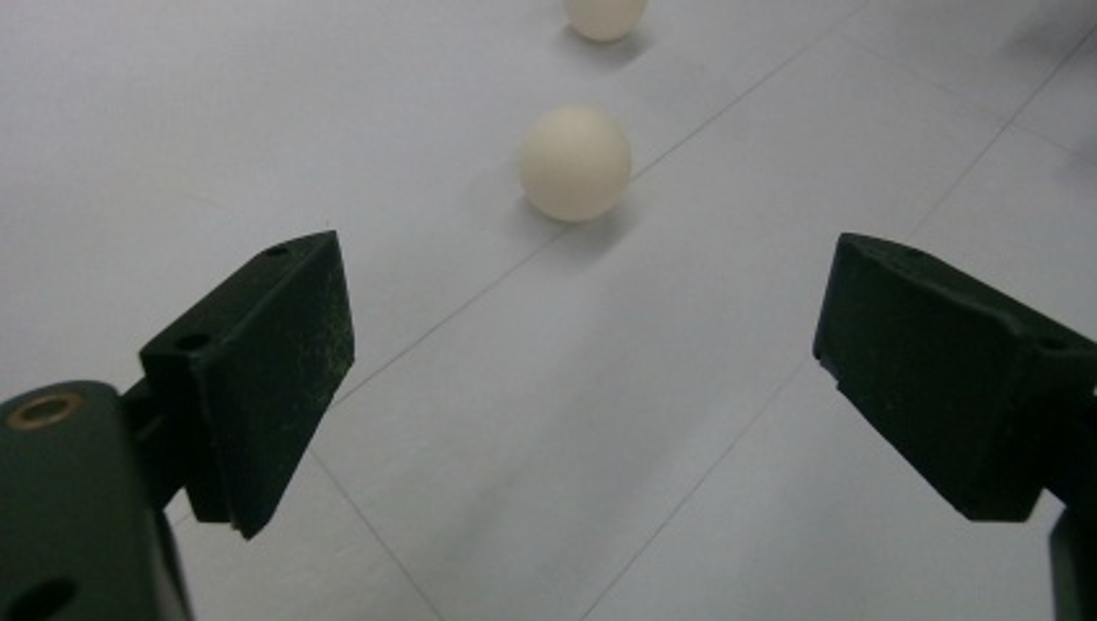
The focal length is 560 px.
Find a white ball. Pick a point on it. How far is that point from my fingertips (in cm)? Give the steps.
Where the fingertips would meet: pixel (572, 286), depth ~ 10.8 cm
White ball: pixel (578, 153), depth ~ 18.3 cm
Ahead = object depth - fingertip depth = 18.3 - 10.8 = 7.5 cm
Right of the fingertips ~ 0.5 cm
Down from the fingertips ~ -4.6 cm
Distance = sqrt(ahead**2 + right**2 + down**2) = sqrt(7.5**2 + 0.5**2 + (-4.6)**2) = 8.8 cm
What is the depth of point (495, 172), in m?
0.22
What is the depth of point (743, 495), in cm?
16.0
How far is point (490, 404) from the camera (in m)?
0.17
